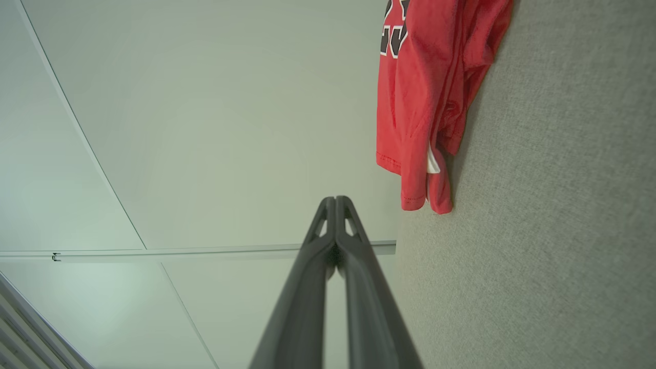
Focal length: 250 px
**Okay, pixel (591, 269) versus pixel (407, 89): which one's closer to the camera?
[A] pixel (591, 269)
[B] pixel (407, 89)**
A

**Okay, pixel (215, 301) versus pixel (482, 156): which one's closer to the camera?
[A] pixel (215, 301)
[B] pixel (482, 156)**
B

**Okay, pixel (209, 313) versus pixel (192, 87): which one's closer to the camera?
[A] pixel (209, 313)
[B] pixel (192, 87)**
B

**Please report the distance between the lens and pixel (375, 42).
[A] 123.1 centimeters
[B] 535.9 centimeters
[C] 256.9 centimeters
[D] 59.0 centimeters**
D

